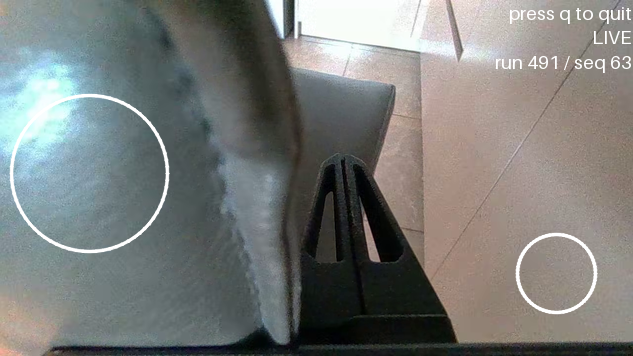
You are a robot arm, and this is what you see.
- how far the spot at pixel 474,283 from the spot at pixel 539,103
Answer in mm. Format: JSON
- {"value_mm": 279}
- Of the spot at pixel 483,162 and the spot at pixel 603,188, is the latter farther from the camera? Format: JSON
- {"value": false}
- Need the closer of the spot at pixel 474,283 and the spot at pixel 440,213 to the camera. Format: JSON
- {"value": "spot at pixel 474,283"}
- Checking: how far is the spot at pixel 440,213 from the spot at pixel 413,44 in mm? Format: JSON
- {"value_mm": 1283}
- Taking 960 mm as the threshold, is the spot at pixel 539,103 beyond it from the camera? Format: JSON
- {"value": false}
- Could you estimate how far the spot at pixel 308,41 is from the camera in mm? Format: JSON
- {"value_mm": 1777}
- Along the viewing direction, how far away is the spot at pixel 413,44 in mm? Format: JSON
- {"value_mm": 1741}
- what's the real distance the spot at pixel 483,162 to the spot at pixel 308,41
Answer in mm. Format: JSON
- {"value_mm": 1470}
